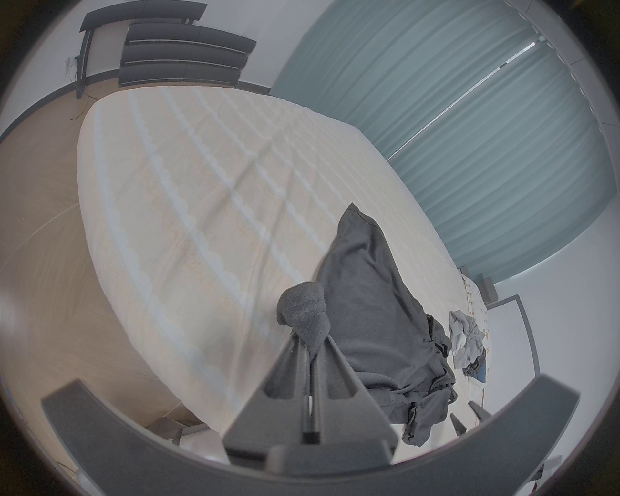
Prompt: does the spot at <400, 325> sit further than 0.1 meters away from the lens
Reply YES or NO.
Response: YES.

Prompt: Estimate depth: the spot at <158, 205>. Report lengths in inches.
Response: 5.8 inches.

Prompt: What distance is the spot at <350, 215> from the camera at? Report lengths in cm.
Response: 35.7 centimeters.

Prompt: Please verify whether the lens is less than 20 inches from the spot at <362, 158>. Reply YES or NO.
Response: NO.

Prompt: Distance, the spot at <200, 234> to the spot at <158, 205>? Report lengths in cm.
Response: 6.4 centimeters.

